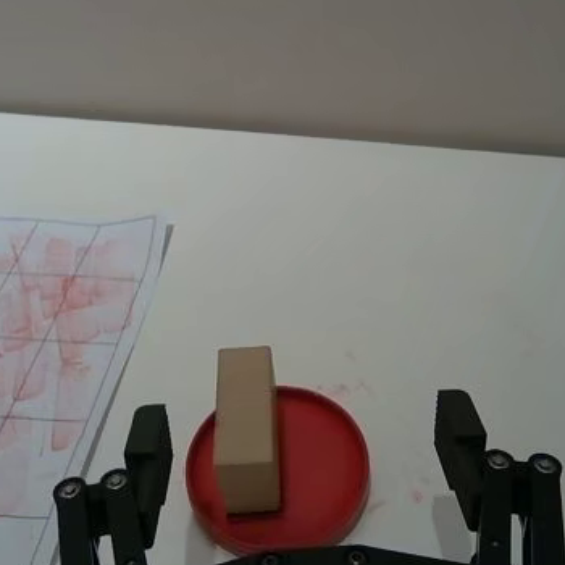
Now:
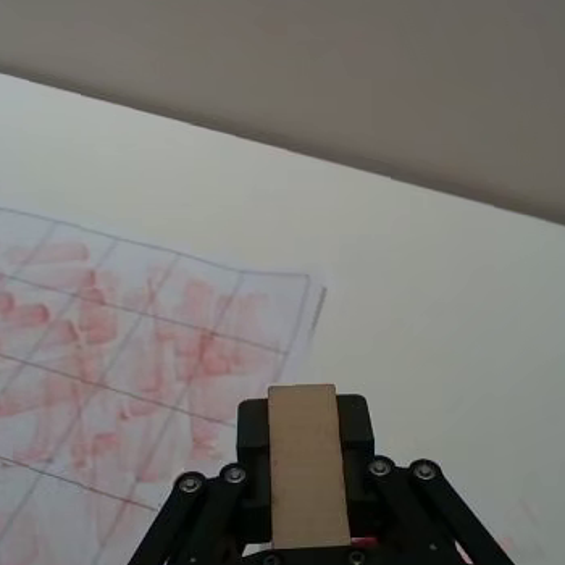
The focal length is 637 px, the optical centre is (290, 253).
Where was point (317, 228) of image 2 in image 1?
[158, 181]
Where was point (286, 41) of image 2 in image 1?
[104, 28]
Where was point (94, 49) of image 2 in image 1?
out of view
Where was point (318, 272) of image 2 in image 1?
[162, 214]
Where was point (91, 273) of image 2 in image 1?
out of view
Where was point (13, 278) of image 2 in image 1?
out of view
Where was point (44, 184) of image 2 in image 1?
out of view
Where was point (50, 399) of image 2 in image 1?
out of view
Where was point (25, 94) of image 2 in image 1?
out of view
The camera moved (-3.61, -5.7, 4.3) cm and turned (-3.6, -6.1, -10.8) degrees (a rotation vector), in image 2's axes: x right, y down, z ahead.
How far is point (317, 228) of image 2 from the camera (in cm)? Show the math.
Match in image 1: (158, 181)
Lens distortion: small
With the camera's turn undone = (158, 181) rotated by (3.6, 6.1, 10.8) degrees = (246, 125)
Disparity in y = 125 - 228 = -103 px
Pixels from centre = 125 - 253 = -128 px
Depth = (focal length * move down - pixels from centre * move ahead) / disparity = (637 * (-5.7) - (-128) * 4.3) / (-103) = (-3630.9 - (-550.4)) / (-103) = -3080.5 / (-103) = 29.9 cm
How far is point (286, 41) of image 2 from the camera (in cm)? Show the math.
Match in image 1: (104, 28)
Lens distortion: small
With the camera's turn undone = (104, 28) rotated by (3.6, 6.1, 10.8) degrees = (220, -37)
Disparity in y = -37 - 41 = -78 px
Pixels from centre = -37 - 253 = -290 px
Depth = (focal length * move down - pixels from centre * move ahead) / disparity = (637 * (-5.7) - (-290) * 4.3) / (-78) = (-3630.9 - (-1247)) / (-78) = -2383.9 / (-78) = 30.6 cm
